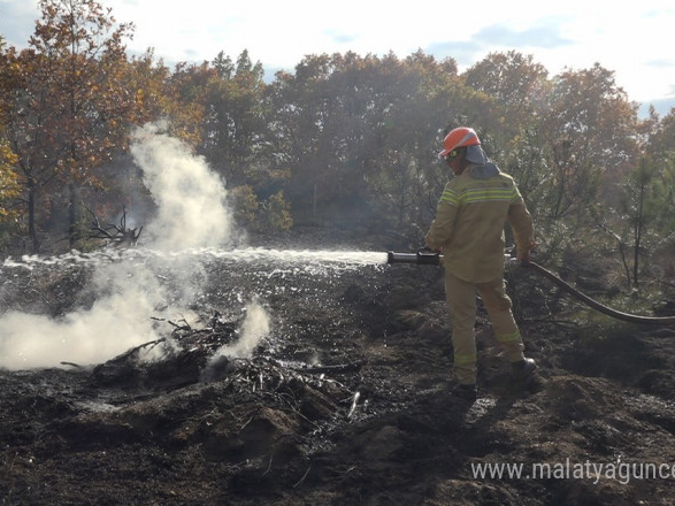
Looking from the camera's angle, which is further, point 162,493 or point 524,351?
point 524,351

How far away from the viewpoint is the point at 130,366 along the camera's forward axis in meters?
5.10

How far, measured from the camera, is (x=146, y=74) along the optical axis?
26.2m

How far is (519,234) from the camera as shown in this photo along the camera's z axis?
528 cm

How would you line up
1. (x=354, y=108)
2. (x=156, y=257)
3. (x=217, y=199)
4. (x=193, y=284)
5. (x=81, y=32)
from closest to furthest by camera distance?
1. (x=193, y=284)
2. (x=156, y=257)
3. (x=81, y=32)
4. (x=217, y=199)
5. (x=354, y=108)

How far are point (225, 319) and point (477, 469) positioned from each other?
363 centimetres

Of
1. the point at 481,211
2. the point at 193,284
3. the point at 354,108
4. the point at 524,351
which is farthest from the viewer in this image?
the point at 354,108

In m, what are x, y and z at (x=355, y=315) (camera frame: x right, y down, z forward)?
(0.23, 0.85, 7.77)

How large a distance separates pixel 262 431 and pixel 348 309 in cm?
419

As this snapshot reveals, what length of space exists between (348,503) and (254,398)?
1.33m

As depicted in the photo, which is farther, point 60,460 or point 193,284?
point 193,284

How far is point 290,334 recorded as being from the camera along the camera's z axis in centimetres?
673

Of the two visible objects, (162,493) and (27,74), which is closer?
(162,493)

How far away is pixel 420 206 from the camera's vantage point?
16663 mm

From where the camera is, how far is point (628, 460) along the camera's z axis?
12.9ft

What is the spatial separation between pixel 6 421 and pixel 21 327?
2.71 metres

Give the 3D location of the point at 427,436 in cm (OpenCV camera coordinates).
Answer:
(63, 132, 418)

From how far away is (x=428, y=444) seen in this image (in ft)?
13.3

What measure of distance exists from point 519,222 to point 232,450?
10.3ft

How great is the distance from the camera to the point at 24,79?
12961mm

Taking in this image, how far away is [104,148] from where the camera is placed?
14443 mm

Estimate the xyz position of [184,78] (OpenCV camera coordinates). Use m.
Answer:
(-8.60, -9.80, 31.09)

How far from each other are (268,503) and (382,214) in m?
21.2
